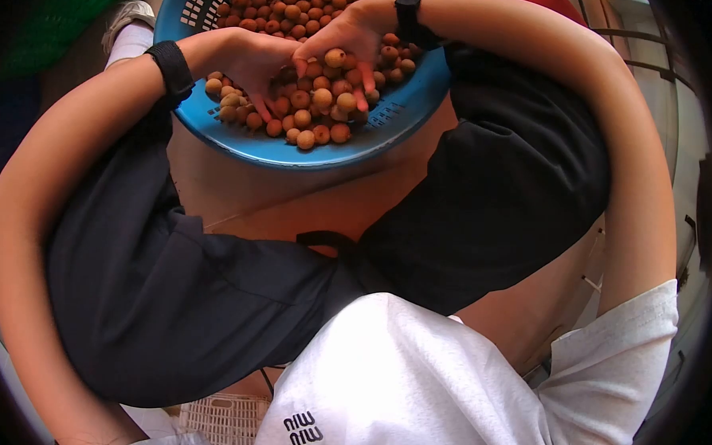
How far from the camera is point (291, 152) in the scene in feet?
0.881

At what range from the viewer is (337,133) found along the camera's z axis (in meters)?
0.272

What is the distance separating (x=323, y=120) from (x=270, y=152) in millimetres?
76

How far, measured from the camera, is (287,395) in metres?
0.136

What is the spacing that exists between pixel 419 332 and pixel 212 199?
1.242ft

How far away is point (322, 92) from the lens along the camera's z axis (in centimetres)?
23.5

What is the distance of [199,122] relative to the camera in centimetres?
22.0

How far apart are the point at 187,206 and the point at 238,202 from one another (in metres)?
0.104

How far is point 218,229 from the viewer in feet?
1.283

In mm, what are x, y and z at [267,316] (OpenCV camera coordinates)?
(-69, 76, 176)

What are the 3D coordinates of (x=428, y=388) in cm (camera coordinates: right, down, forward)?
(6.1, 13.5, 16.0)

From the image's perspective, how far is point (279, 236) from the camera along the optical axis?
42.3cm

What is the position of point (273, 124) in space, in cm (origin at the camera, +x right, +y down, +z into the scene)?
(-10.2, -12.2, 27.6)

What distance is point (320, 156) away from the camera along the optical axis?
0.271 meters

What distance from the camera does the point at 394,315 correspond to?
0.691ft

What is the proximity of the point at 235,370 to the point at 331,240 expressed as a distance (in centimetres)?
31.5
